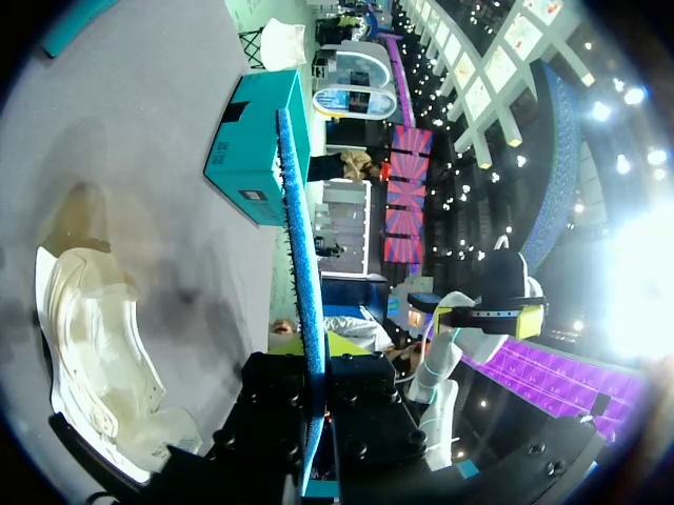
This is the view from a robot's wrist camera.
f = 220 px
<question>How far from the camera would you say pixel <458, 187> is?
A) 9.5 ft
B) 30.7 ft
C) 17.1 ft</question>
<answer>C)</answer>
<question>Which has the larger distance to the camera, pixel <313, 110> or pixel <142, 200>?
A) pixel <142, 200>
B) pixel <313, 110></question>
<answer>B)</answer>
<question>Depth to pixel <431, 157>, please.
A) 20.8 ft
B) 49.1 ft
C) 32.0 ft</question>
<answer>A)</answer>
